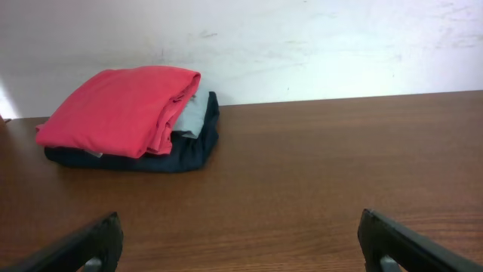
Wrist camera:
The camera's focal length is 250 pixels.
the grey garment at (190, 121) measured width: 0.035m
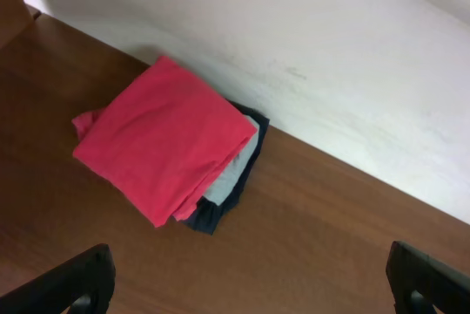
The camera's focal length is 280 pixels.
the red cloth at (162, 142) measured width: 0.199m
